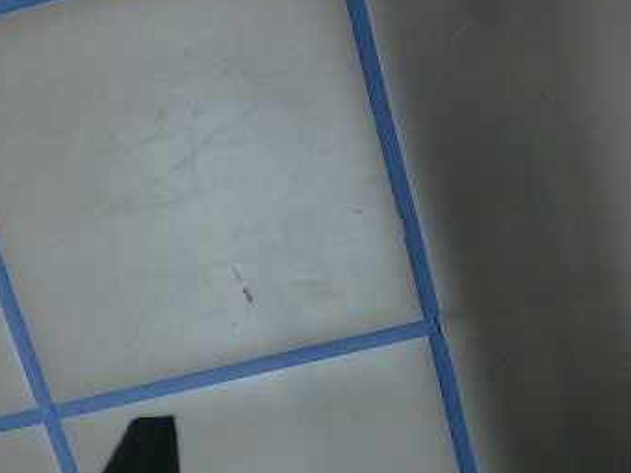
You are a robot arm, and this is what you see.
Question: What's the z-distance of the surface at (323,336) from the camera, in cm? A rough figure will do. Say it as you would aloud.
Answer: Fifty-one centimetres

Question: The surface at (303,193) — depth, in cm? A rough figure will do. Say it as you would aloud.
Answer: Forty-nine centimetres

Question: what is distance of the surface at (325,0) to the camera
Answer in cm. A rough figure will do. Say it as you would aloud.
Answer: Forty-six centimetres

